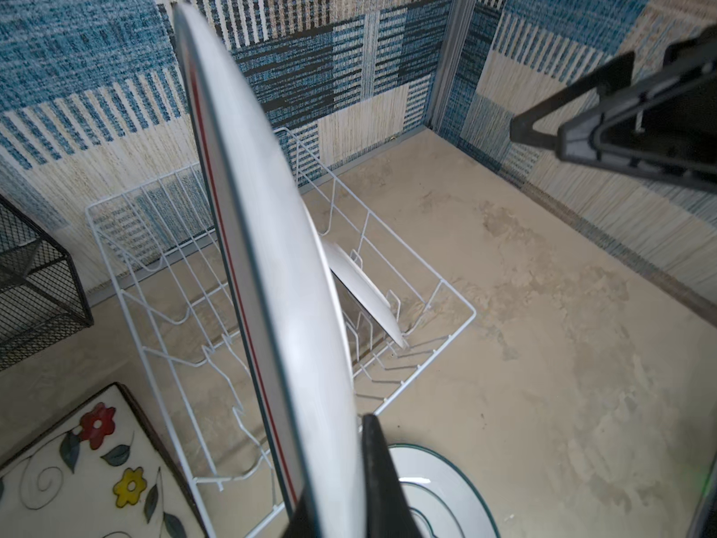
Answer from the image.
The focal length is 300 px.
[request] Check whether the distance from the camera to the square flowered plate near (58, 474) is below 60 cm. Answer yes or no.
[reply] yes
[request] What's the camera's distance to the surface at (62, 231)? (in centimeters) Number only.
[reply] 41.5
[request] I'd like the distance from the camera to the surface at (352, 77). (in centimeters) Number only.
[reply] 57.3
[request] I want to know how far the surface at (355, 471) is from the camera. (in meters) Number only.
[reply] 0.066
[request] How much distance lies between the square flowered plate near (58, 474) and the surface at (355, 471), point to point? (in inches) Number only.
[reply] 17.6
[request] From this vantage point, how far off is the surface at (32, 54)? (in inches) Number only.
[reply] 11.7
